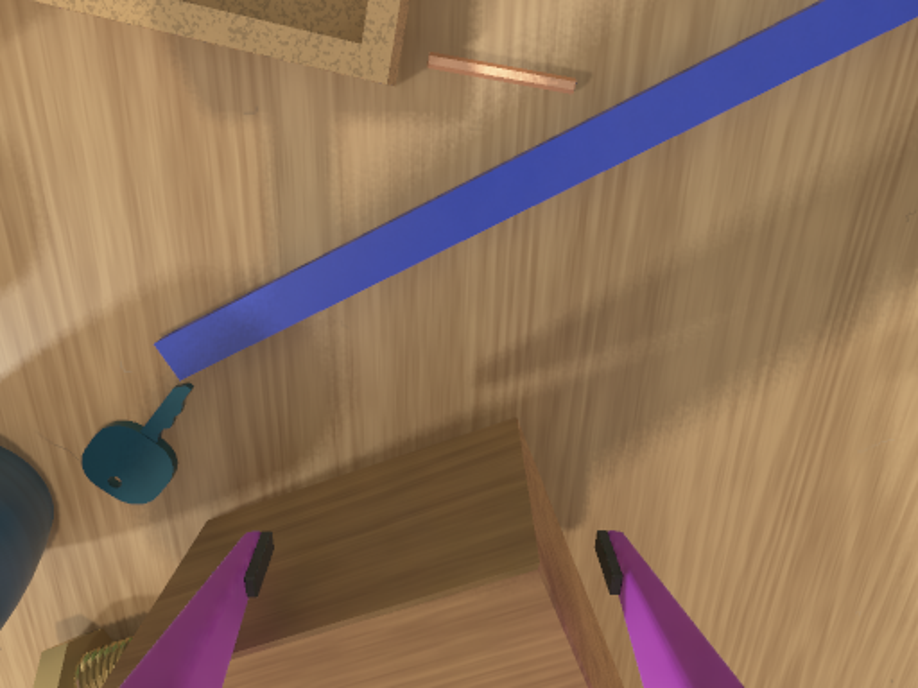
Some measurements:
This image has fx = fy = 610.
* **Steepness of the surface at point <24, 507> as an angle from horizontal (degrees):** 74
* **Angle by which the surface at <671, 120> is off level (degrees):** 0
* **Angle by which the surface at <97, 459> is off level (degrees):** 0
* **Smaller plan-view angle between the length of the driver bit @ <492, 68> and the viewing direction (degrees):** 83
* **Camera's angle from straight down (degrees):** 21
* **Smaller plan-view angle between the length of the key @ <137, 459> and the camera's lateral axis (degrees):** 49
